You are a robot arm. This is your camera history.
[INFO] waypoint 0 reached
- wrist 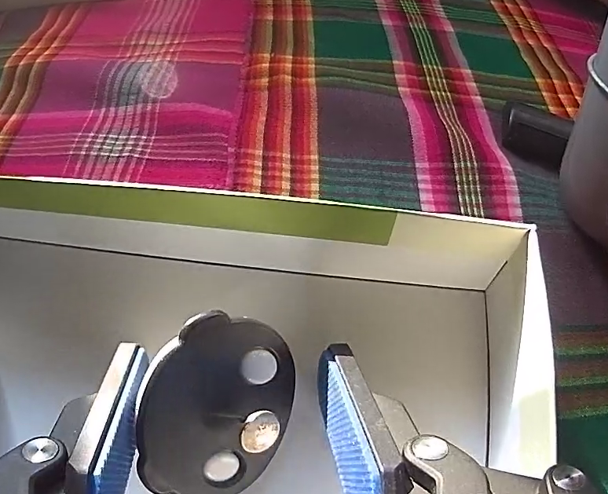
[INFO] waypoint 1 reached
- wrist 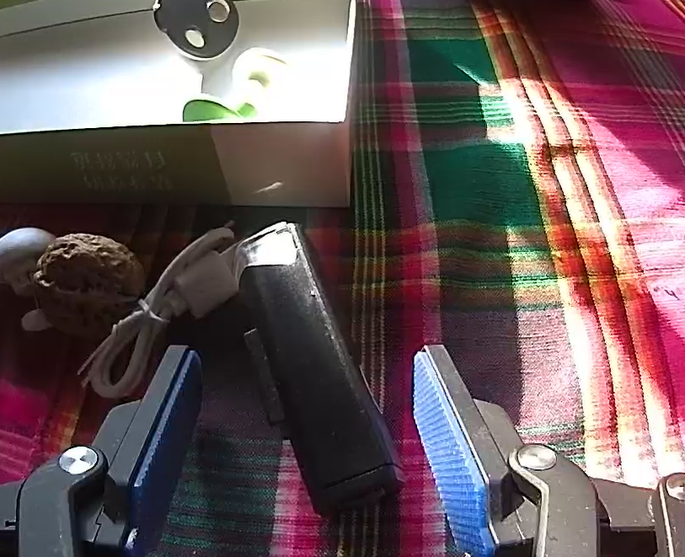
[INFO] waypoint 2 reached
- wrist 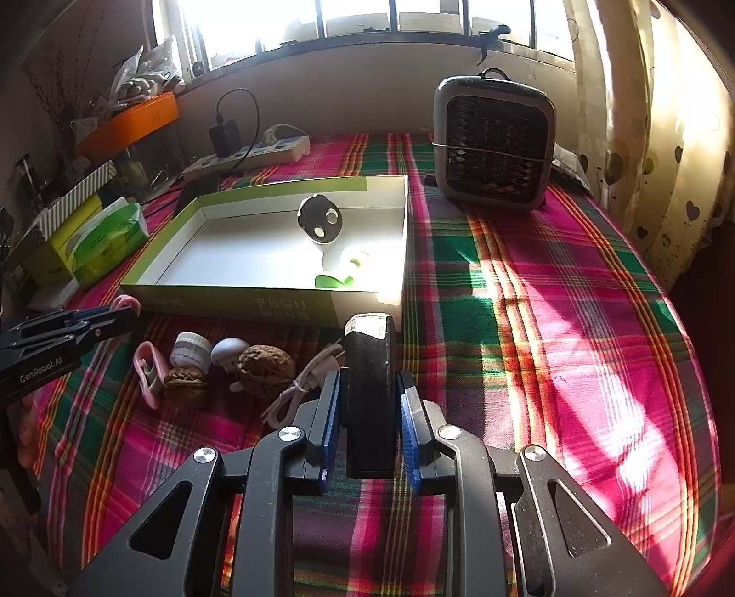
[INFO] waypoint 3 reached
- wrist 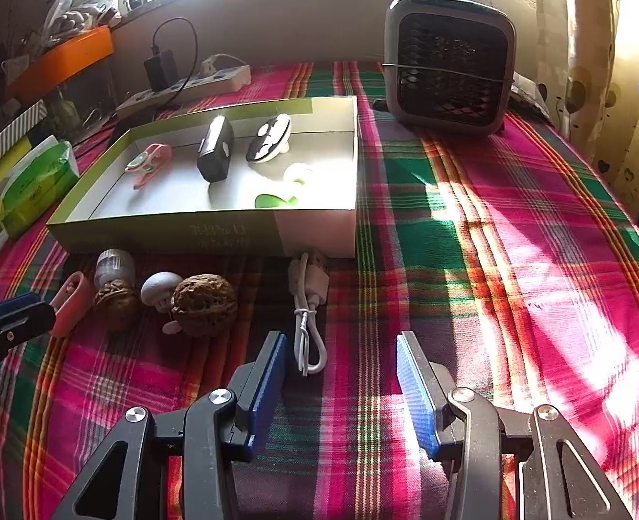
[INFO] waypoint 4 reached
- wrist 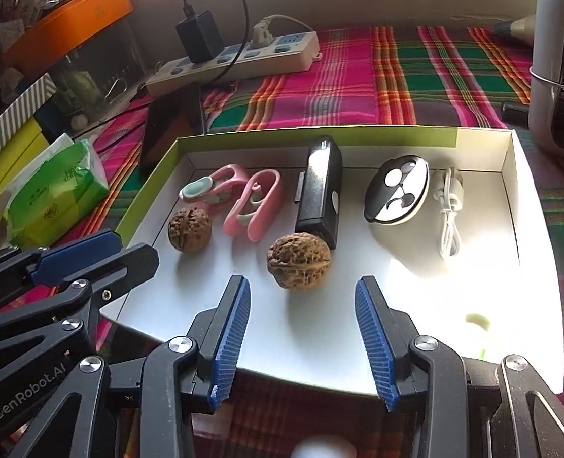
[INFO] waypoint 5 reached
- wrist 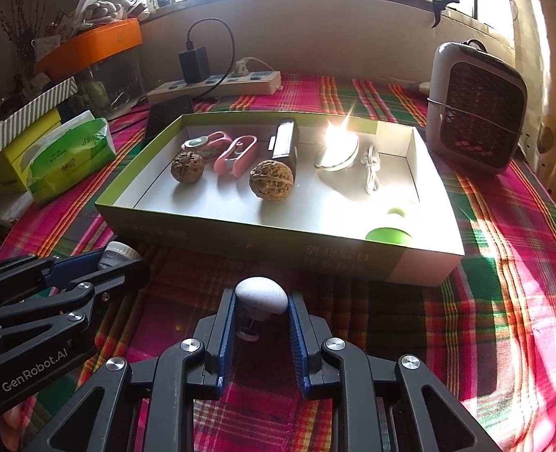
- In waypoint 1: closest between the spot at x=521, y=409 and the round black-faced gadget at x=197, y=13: the spot at x=521, y=409
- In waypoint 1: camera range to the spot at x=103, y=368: 0.126 m
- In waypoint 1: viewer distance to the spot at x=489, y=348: 0.134 m
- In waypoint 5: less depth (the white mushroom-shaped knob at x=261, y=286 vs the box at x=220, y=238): the white mushroom-shaped knob
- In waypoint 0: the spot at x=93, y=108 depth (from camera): 0.188 m
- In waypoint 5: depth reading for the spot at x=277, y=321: 0.127 m
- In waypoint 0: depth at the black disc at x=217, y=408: 0.101 m
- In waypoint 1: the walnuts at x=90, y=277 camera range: 0.123 m
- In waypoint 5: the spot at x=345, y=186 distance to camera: 0.196 m
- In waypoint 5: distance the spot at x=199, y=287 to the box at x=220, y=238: 0.035 m
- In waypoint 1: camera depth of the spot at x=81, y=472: 0.072 m
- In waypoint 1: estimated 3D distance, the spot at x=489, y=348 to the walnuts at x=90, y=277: 0.106 m
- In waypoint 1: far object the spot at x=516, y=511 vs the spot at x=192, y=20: the spot at x=192, y=20
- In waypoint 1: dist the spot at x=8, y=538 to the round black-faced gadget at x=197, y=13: 0.212 m
